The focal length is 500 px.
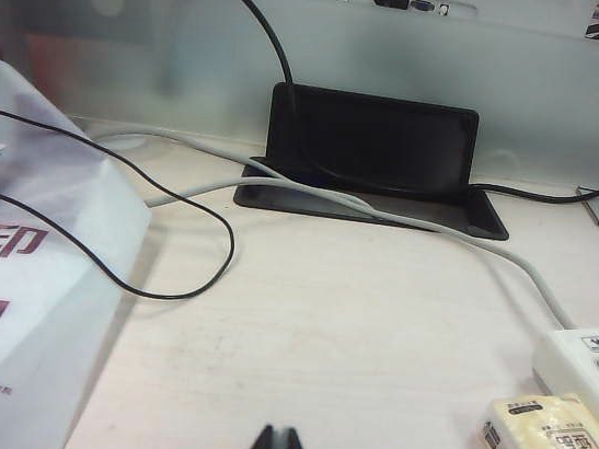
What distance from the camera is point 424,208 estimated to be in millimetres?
500

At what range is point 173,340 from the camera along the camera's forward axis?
1.017 feet

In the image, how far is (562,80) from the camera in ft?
1.725

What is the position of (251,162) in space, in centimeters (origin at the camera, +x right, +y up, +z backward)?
(-5.1, 6.6, -53.3)

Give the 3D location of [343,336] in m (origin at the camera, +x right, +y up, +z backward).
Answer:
(0.029, -0.074, -0.326)

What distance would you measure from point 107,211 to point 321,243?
0.167 meters

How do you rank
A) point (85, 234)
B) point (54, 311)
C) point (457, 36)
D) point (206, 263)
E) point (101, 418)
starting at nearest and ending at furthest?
point (101, 418)
point (54, 311)
point (85, 234)
point (206, 263)
point (457, 36)

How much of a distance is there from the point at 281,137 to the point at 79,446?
1.211 ft

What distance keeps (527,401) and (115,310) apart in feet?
0.795

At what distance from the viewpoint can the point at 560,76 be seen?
523 mm

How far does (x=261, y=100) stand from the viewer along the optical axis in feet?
1.853

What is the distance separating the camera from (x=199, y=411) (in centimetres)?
26.8

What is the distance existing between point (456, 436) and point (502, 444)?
2.8 centimetres

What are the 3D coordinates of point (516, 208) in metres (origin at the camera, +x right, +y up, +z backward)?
(0.232, 0.017, -0.522)

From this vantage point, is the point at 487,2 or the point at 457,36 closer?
the point at 457,36

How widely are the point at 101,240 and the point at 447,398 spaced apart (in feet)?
0.804

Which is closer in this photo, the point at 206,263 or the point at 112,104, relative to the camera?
the point at 206,263

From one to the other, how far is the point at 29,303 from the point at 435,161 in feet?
1.341

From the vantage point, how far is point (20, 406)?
0.806 feet

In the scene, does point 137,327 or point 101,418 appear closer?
point 101,418

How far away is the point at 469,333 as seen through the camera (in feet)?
1.120

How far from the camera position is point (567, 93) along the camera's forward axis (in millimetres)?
532

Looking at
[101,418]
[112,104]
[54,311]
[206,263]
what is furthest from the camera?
[112,104]
